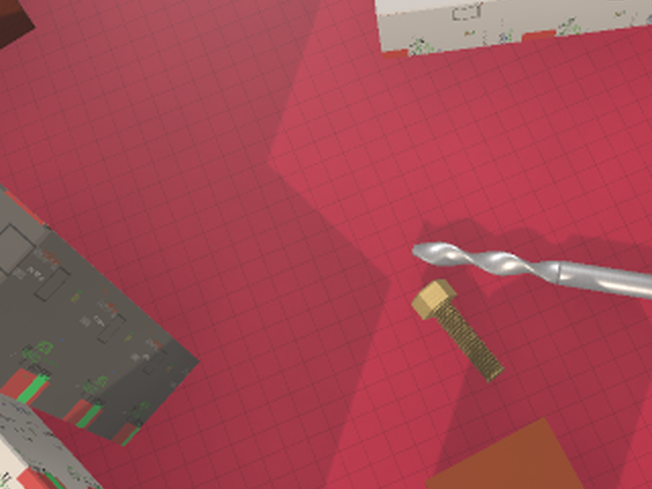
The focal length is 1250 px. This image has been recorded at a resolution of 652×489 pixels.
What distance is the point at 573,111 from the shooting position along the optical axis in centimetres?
44.3

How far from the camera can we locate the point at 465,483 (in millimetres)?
374

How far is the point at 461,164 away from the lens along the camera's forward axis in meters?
0.442

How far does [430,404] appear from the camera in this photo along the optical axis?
42.1cm

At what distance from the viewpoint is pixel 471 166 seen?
44.2 centimetres

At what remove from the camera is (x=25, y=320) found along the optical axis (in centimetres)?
29.6

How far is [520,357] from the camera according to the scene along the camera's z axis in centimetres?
42.2

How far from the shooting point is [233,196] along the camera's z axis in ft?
1.469
